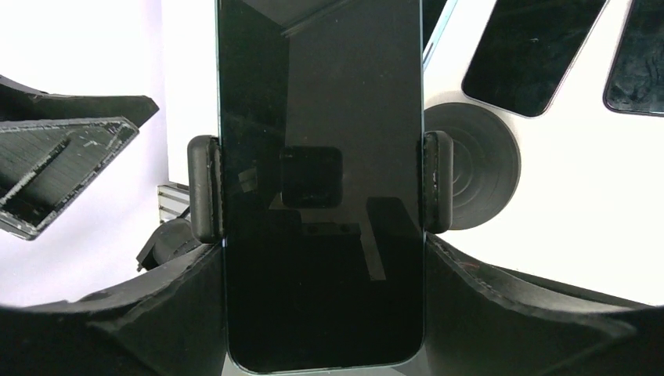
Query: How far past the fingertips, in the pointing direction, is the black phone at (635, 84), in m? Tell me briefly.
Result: 0.105 metres ahead.
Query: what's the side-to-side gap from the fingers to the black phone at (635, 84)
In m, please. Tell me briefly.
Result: 0.201 metres to the right, roughly.
